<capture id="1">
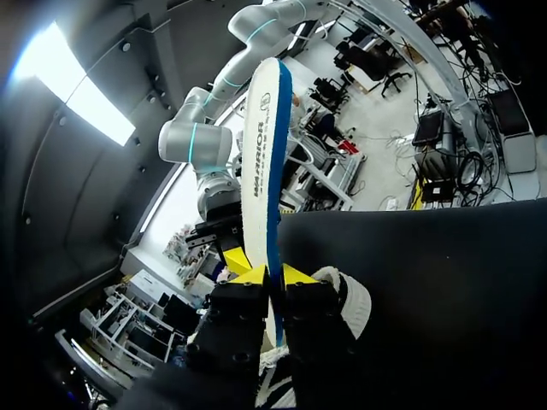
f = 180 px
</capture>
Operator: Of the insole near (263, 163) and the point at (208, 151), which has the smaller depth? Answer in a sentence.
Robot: The closer one is the insole near (263, 163).
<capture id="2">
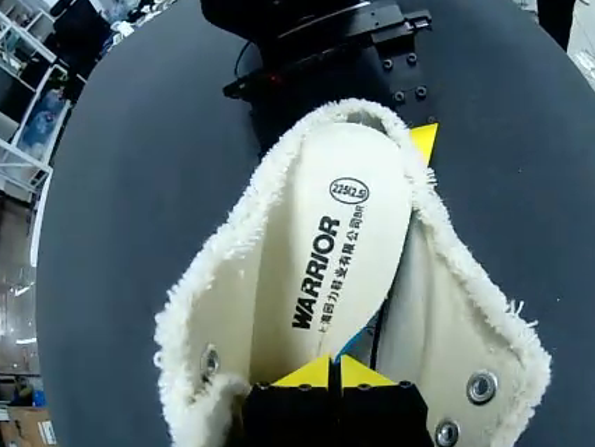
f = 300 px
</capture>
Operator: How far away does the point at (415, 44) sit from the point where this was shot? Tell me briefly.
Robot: Somewhere near 0.20 m.
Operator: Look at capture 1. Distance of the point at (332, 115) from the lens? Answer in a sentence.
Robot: I'd estimate 2.41 m.
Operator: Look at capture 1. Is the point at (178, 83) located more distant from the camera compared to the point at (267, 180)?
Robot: Yes.
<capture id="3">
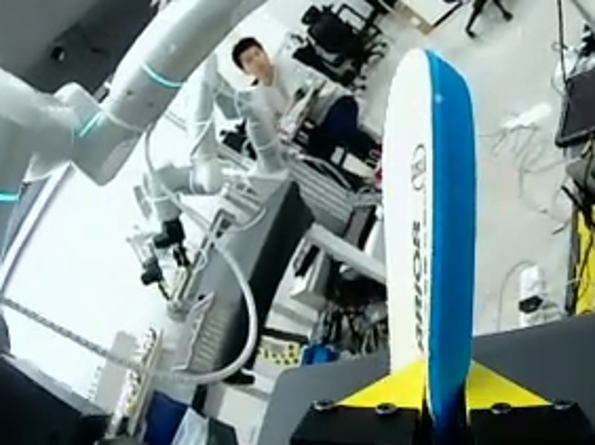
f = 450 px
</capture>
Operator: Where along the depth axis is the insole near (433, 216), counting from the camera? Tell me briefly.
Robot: Close to 0.09 m.
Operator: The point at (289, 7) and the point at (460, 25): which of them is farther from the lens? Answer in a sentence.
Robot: The point at (289, 7) sits farther back.
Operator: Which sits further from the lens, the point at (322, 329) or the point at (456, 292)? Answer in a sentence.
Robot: The point at (322, 329) is farther.
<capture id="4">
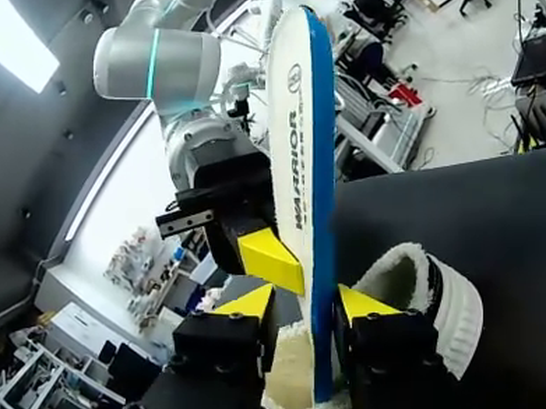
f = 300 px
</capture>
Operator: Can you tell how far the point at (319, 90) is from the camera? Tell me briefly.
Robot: Around 0.10 m.
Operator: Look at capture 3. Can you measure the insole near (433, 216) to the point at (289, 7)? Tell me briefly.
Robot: ~5.91 m
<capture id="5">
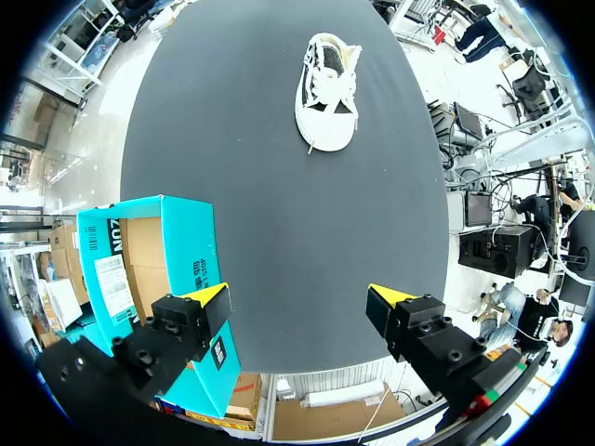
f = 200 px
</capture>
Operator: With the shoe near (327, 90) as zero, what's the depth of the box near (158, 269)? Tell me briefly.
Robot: by 0.07 m
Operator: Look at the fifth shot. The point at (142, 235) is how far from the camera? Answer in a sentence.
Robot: That's 0.30 m.
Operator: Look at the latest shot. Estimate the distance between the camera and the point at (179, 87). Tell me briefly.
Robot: About 0.30 m from the camera.
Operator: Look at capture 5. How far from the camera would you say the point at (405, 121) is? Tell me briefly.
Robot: 0.32 m, roughly.
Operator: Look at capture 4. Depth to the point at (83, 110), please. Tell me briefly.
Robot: Roughly 3.57 m.
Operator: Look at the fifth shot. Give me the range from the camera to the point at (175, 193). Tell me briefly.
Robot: 0.31 m, roughly.
